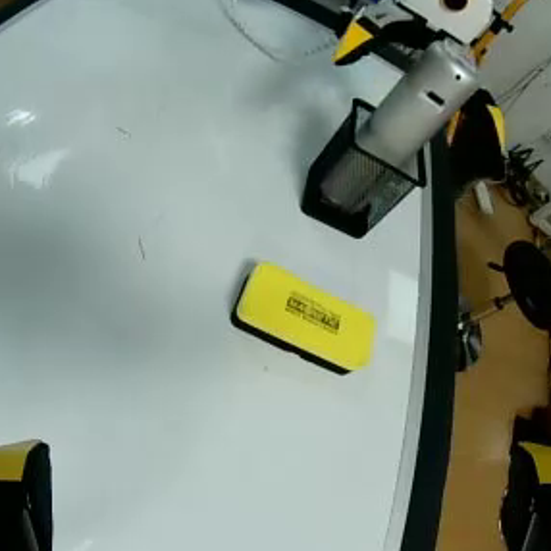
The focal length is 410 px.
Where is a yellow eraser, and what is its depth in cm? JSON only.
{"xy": [289, 313], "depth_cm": 30.4}
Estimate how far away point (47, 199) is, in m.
0.285
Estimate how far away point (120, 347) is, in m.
0.263
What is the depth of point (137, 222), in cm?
31.0
